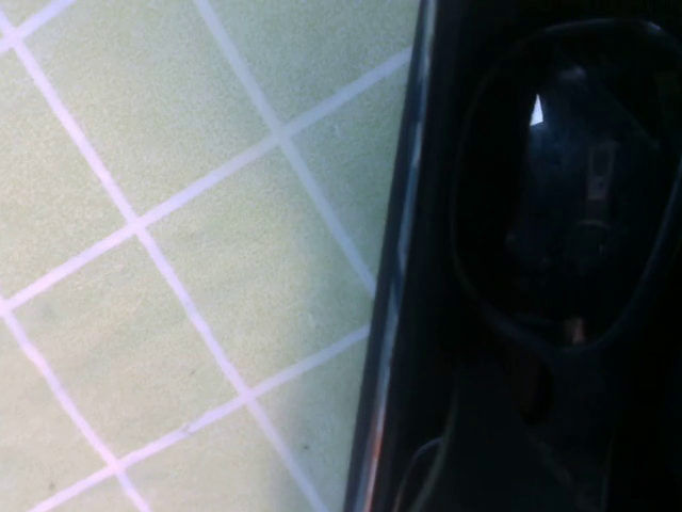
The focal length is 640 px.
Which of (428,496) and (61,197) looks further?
(61,197)

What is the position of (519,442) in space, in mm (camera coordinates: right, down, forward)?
(21, 20, 75)

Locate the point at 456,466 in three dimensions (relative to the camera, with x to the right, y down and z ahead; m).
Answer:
(0.012, 0.021, 0.068)

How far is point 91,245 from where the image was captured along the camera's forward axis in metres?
0.152

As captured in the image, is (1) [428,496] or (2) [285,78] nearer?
(1) [428,496]

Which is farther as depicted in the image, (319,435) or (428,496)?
(319,435)

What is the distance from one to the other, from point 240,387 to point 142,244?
0.135 ft

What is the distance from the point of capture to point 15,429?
164 mm

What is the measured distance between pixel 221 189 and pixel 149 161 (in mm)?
17

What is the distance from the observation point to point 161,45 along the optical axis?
0.141 meters

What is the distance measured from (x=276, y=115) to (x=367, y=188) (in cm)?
2.5

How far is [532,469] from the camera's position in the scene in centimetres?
6.8

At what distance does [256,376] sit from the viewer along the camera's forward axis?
0.510 ft

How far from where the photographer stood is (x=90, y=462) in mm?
164

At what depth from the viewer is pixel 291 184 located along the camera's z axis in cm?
14.5

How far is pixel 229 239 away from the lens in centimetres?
14.8

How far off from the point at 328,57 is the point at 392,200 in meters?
0.033
